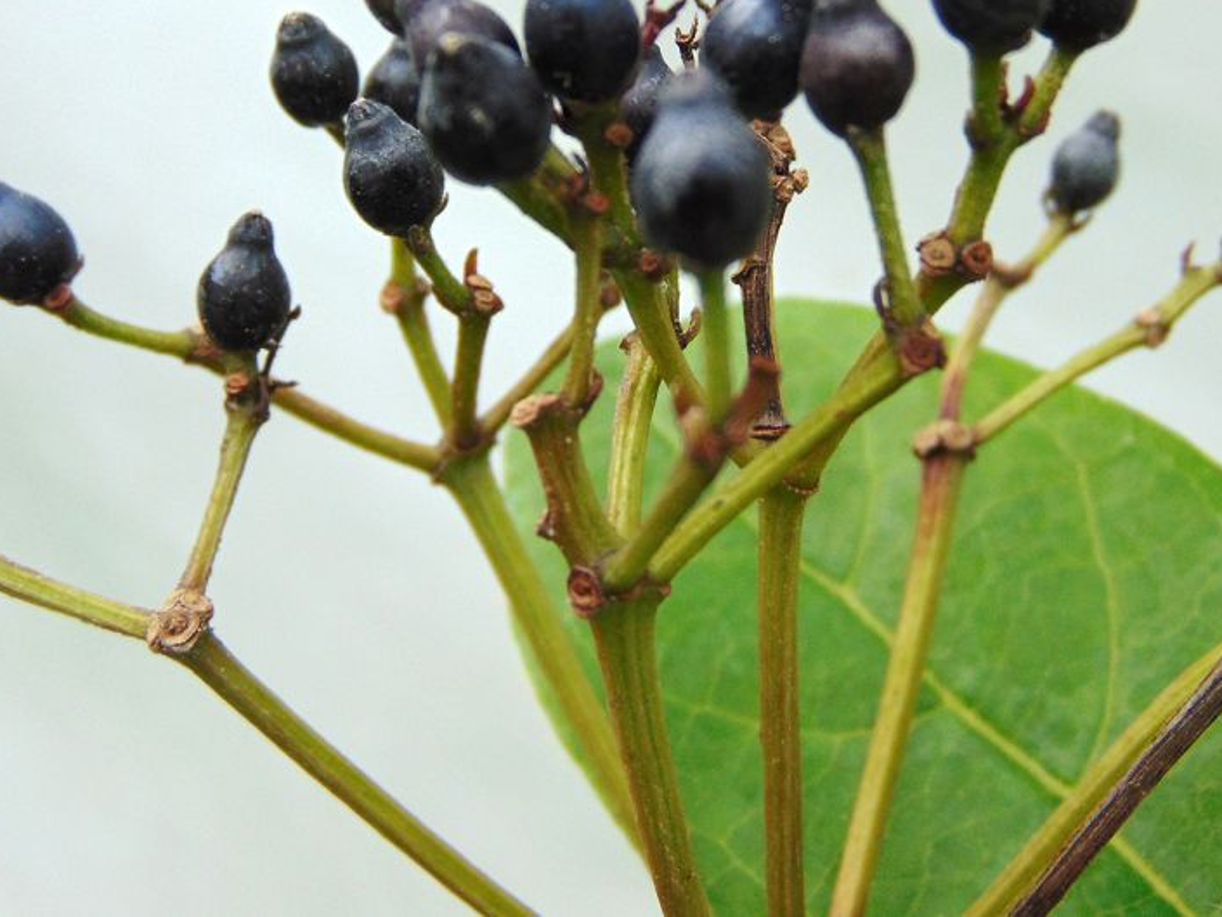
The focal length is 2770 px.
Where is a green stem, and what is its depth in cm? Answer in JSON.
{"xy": [541, 628], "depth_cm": 13.2}
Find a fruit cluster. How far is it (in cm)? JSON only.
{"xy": [637, 91], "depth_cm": 11.2}
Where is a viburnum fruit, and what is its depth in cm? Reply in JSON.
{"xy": [701, 175], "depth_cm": 9.8}
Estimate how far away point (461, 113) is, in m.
0.101
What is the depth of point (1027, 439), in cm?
17.3
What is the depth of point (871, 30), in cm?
10.4
